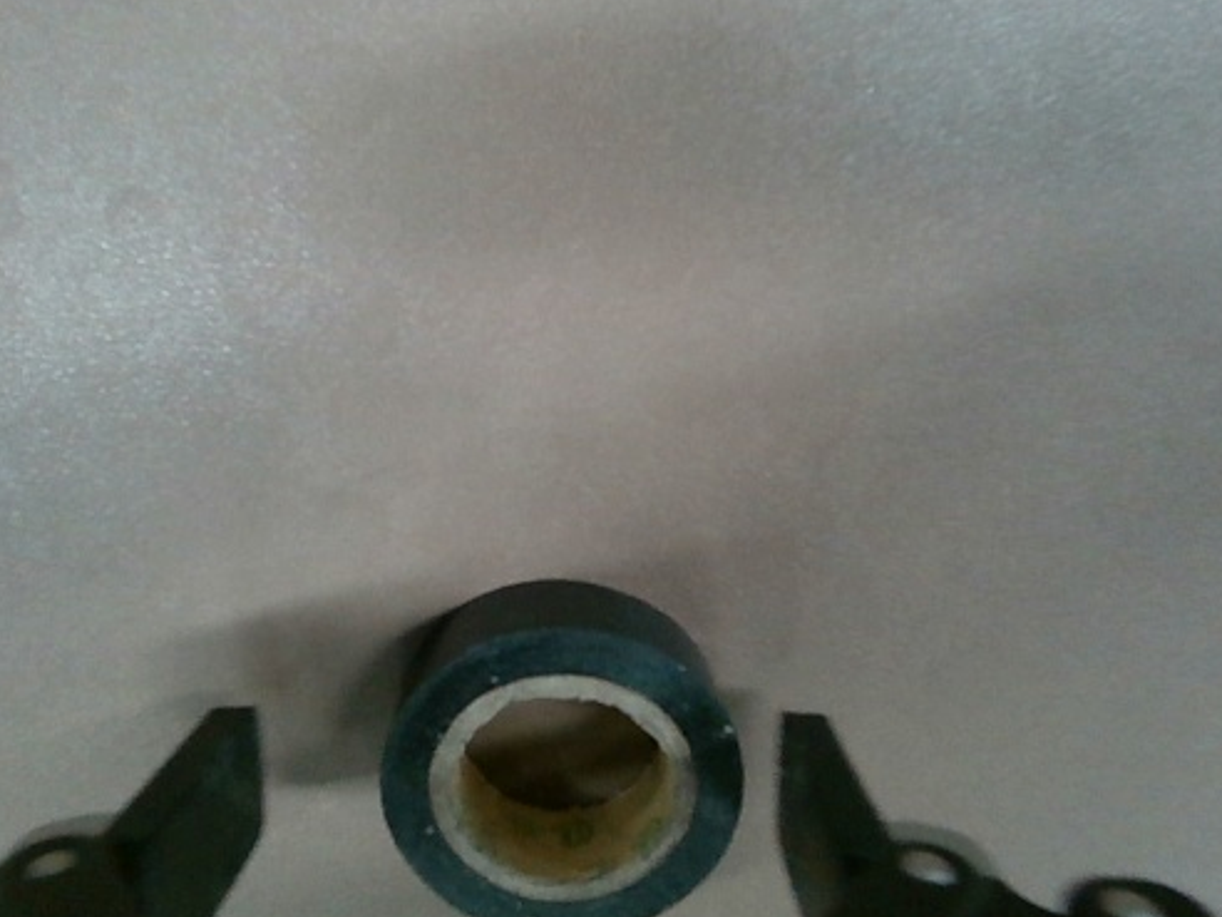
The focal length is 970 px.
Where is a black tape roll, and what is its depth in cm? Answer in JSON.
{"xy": [552, 868], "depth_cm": 14.9}
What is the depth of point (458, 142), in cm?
13.8
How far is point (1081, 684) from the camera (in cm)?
15.9
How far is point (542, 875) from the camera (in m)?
0.15
